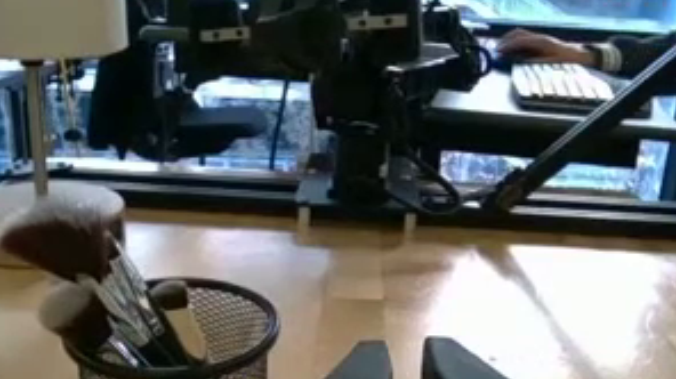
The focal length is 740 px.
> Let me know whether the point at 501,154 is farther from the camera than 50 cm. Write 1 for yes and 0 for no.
1
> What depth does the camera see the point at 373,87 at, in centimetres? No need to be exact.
72
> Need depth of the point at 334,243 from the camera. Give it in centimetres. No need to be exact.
70
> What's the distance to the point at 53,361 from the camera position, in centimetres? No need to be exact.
47
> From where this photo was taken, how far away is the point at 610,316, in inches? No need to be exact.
23
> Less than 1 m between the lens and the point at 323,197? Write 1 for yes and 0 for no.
1
